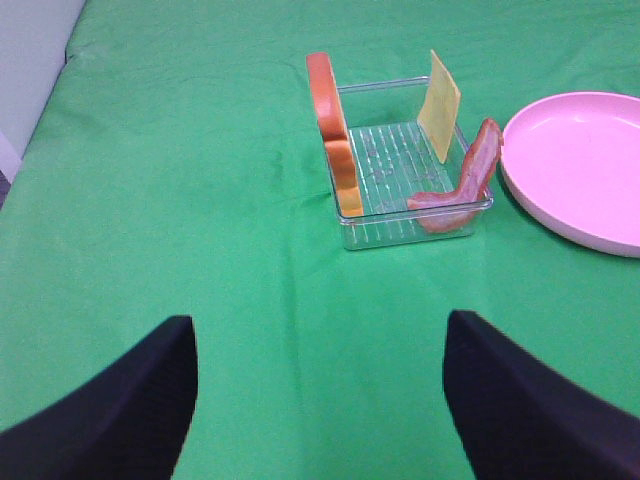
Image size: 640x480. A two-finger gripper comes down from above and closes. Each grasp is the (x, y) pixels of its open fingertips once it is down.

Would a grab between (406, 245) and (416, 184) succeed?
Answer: Yes

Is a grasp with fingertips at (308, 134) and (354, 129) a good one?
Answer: Yes

